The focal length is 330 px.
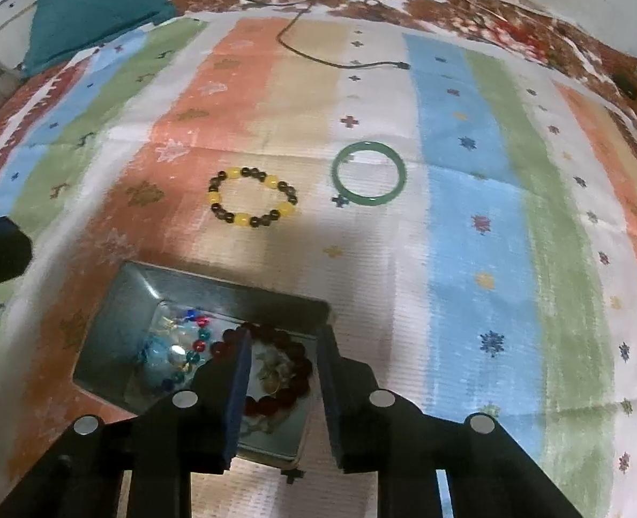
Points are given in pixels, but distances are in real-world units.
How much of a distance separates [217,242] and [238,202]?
4.6cm

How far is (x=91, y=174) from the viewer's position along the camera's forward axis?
307mm

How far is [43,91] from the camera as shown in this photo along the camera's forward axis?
426 millimetres

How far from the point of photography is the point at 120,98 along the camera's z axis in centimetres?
38.6

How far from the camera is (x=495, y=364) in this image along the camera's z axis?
0.225 meters

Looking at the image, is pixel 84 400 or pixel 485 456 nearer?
pixel 485 456

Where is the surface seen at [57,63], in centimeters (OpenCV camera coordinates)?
(-58.8, -45.9, 47.7)

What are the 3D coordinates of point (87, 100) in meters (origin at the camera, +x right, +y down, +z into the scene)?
(-0.373, -0.265, 0.397)

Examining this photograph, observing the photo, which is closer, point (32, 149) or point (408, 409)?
point (408, 409)

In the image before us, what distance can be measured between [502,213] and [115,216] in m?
0.387

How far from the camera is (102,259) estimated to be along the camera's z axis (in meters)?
0.249

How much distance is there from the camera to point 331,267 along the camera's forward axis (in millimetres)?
266

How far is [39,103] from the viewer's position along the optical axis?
1.332 feet

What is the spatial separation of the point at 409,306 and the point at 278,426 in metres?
0.131

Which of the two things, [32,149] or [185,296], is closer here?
[185,296]

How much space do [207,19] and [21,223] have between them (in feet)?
1.773

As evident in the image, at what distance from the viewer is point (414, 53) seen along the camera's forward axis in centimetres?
46.3
